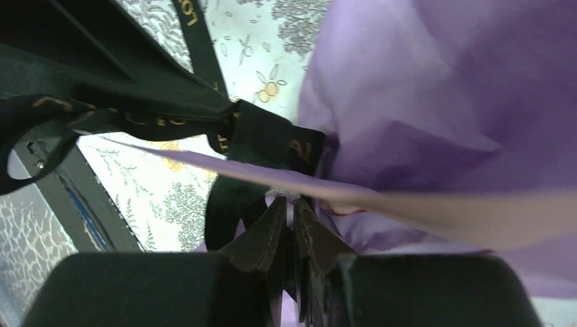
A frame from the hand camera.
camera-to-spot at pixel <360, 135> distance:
13 cm
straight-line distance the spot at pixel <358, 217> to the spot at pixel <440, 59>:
9 cm
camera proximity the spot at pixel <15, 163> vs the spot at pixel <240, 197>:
the spot at pixel <240, 197>
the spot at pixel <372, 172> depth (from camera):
14 cm
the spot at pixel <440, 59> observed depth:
11 cm
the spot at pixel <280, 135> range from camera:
13 cm
